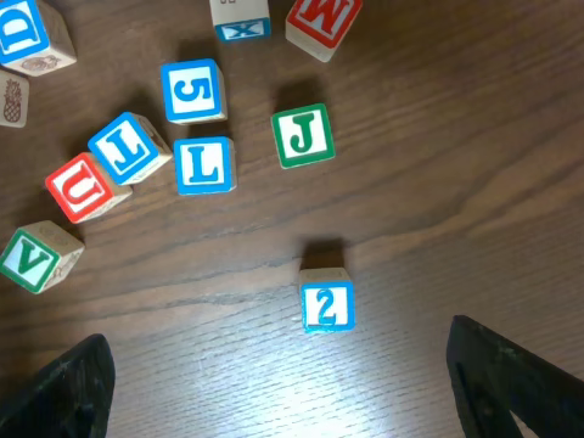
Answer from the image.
- the point at (406, 71) camera distance: 24 centimeters.
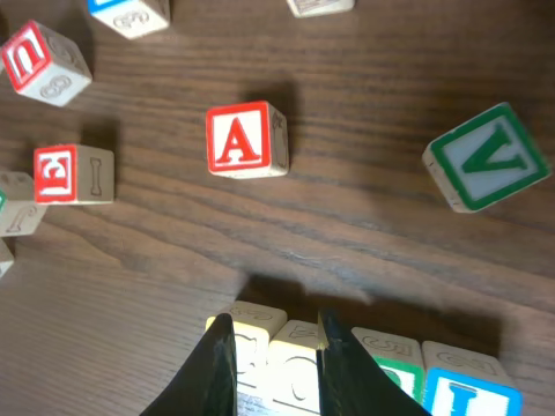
- the point at (414, 90) camera distance: 17 centimeters.
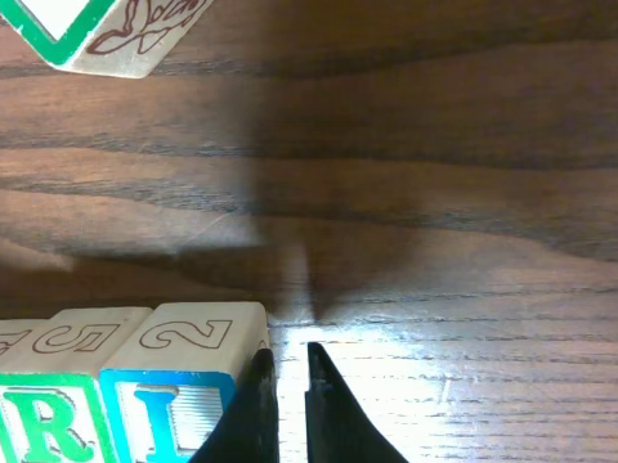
- the point at (258, 59) camera distance: 9 centimeters.
